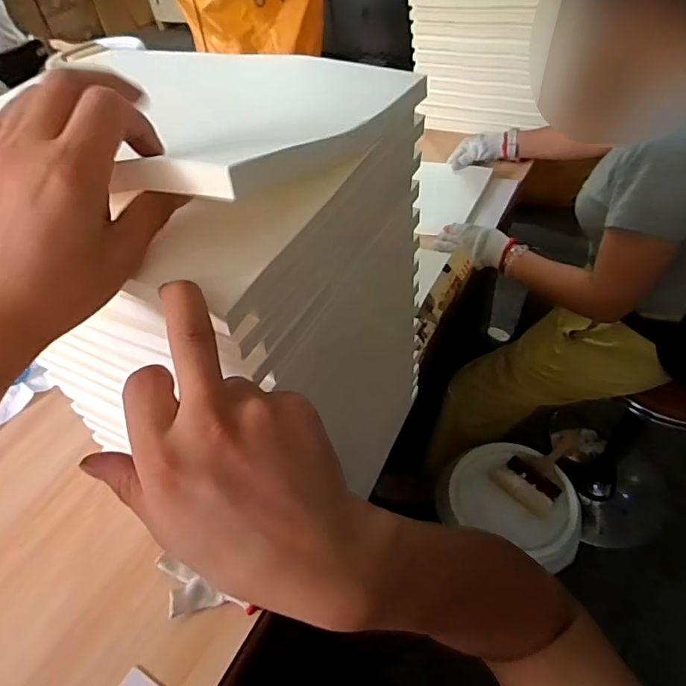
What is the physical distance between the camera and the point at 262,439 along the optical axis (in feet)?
0.711

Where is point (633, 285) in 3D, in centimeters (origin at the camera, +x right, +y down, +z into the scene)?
(46.5, -9.1, 78.7)

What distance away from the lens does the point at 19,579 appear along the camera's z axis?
639mm

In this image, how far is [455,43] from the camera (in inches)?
45.80

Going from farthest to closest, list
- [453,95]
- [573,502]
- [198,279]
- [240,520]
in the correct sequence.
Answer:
[453,95]
[573,502]
[198,279]
[240,520]

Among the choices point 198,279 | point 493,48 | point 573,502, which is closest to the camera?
point 198,279

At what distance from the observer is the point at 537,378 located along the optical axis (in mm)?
1026

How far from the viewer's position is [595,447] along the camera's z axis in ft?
4.866

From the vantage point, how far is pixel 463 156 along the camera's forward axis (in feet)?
3.759

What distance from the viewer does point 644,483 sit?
1.348 metres

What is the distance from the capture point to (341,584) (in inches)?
8.44

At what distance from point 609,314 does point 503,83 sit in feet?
2.104

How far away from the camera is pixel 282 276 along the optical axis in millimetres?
305

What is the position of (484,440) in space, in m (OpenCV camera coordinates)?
(0.346, 0.238, 1.202)

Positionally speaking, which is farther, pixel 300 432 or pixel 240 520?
pixel 300 432

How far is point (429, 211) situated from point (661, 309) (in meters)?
0.472

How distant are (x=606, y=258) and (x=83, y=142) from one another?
0.750 meters

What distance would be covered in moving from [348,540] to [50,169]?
0.216m

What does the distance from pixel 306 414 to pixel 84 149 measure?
0.163 metres

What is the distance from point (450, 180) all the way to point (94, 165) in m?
0.950

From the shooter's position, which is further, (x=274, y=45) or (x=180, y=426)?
(x=274, y=45)

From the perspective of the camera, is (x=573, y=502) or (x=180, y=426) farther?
(x=573, y=502)

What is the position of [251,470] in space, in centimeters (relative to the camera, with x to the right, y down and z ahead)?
(-3.9, 5.5, 21.1)
